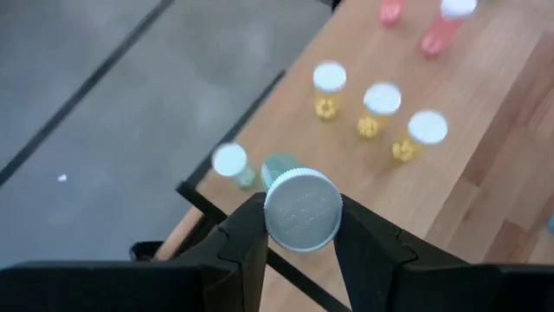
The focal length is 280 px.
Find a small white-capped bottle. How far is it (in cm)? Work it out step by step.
Pixel: (302, 209)
Edge pixels: (289, 250), (316, 171)
Size in pixels = sqrt((316 - 289)**2 + (250 - 171)**2) = 83 px
Real size ~ 2.7 cm
Distance from the camera = focal length * real size / size in pixels = 280 * 2.7 / 83 = 9.1 cm
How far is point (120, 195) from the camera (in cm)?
128.1
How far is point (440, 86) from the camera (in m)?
0.28
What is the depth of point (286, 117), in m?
0.28
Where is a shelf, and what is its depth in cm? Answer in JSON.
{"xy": [485, 165], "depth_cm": 39.3}
